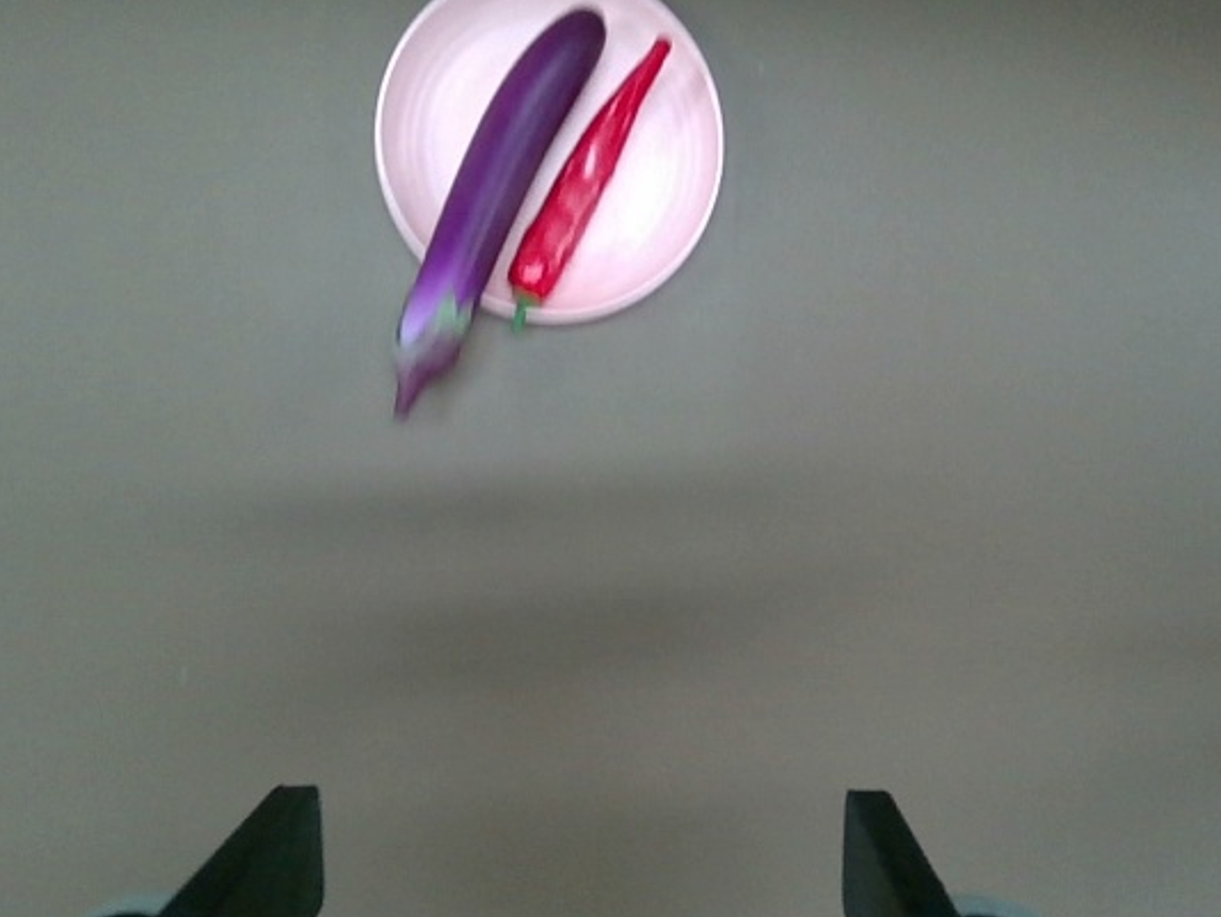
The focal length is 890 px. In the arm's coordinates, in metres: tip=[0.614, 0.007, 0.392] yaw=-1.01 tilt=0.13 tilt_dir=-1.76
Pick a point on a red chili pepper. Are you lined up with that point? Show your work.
Red chili pepper: pixel (552, 238)
Where the gripper would land: (565, 462)
Offset right in the image: about -0.004 m
Offset up in the image: about 0.133 m
Image right, in the arm's axes = (cos(yaw), sin(yaw)) = (cos(-1.01), sin(-1.01)) = (0.532, -0.847)
Image up, in the arm's axes = (-sin(yaw), cos(yaw)) = (0.847, 0.532)
Move = offset right * image right + offset up * image up = -0.004 * (0.532, -0.847) + 0.133 * (0.847, 0.532) = (0.111, 0.074) m
Target = tip + move = (0.614, 0.007) + (0.111, 0.074) = (0.725, 0.081) m
Distance to move = sqrt(0.111^2 + 0.074^2) = 0.133 m
Lined up (within 0.02 m)? 0.133 >= 0.02, so no
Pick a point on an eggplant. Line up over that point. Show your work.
Eggplant: pixel (531, 106)
Where the gripper would land: (565, 462)
Offset right in the image: about -0.012 m
Offset up in the image: about 0.200 m
Image right, in the arm's axes = (cos(yaw), sin(yaw)) = (cos(-1.01), sin(-1.01)) = (0.532, -0.847)
Image up, in the arm's axes = (-sin(yaw), cos(yaw)) = (0.847, 0.532)
Move = offset right * image right + offset up * image up = -0.012 * (0.532, -0.847) + 0.200 * (0.847, 0.532) = (0.163, 0.117) m
Target = tip + move = (0.614, 0.007) + (0.163, 0.117) = (0.777, 0.124) m
Distance to move = sqrt(0.163^2 + 0.117^2) = 0.201 m
Lined up to begin with (within 0.02 m)? 0.201 >= 0.02, so no
